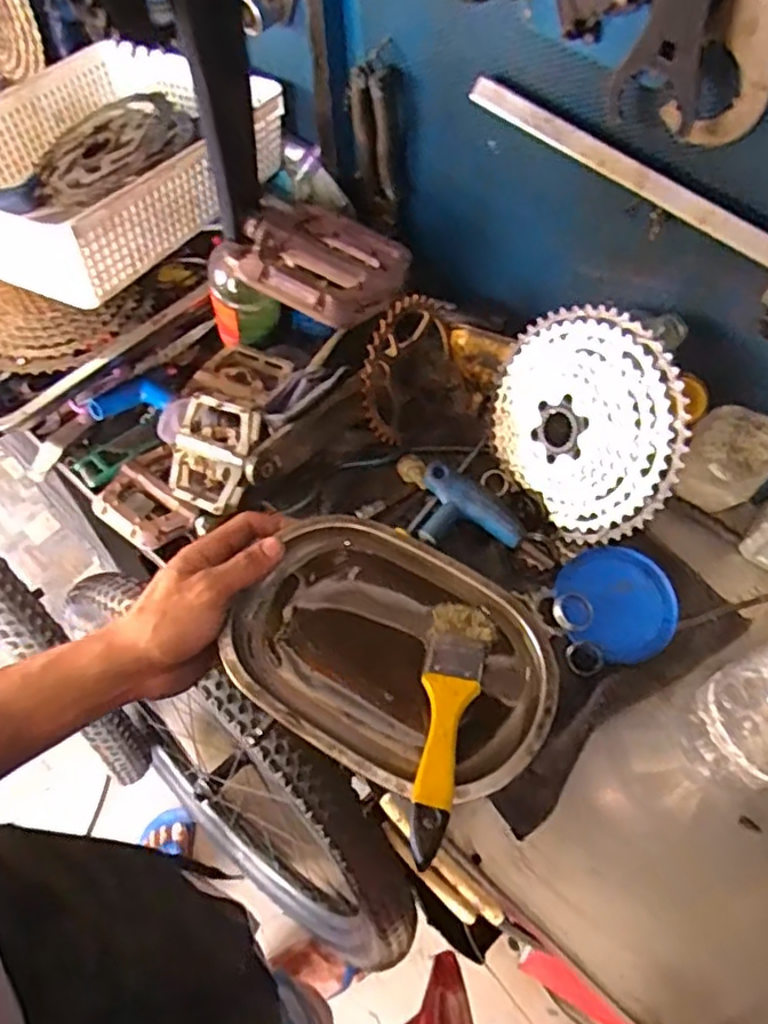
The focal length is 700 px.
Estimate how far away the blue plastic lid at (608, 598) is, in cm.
61.4
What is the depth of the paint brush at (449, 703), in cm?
42.6
